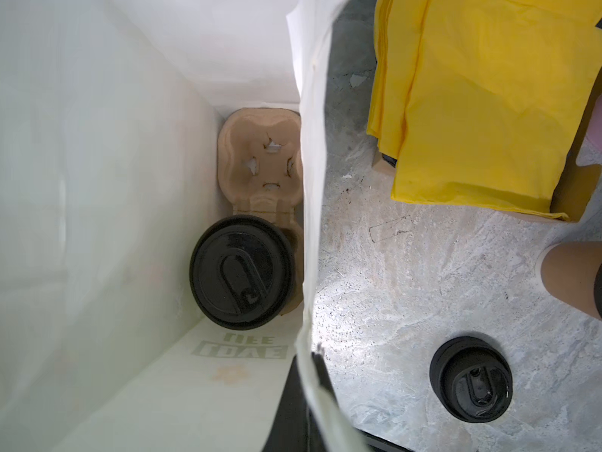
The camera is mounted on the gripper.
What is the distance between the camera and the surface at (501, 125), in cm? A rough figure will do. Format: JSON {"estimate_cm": 26}
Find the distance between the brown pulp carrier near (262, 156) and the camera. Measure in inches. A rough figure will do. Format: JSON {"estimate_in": 10}
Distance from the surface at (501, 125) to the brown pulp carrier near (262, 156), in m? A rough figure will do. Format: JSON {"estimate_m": 0.25}
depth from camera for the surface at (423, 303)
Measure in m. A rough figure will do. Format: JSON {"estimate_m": 0.32}
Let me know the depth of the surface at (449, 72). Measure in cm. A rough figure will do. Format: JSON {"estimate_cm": 25}
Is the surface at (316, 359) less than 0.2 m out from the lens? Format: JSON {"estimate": true}
